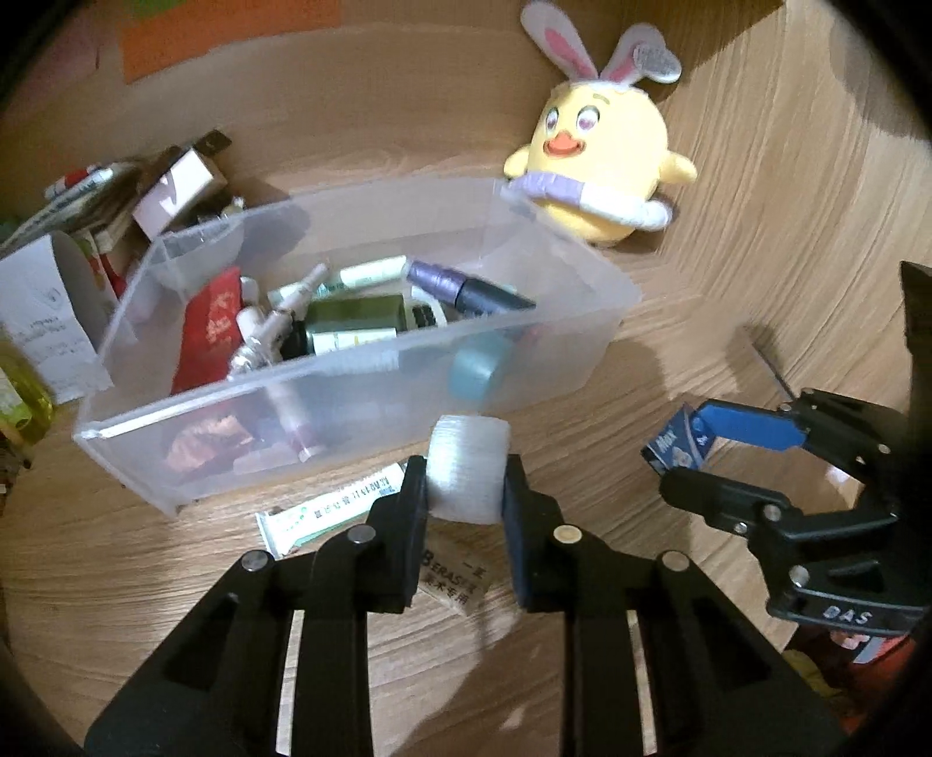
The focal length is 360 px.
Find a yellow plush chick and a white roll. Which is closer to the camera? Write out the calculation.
Yellow plush chick: pixel (597, 156), depth ≈ 25.2 cm
White roll: pixel (467, 453), depth ≈ 10.9 cm
Depths: 10.9 < 25.2
Answer: white roll
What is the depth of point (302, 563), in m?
0.072
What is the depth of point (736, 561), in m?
0.138
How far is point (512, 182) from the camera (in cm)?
30.9
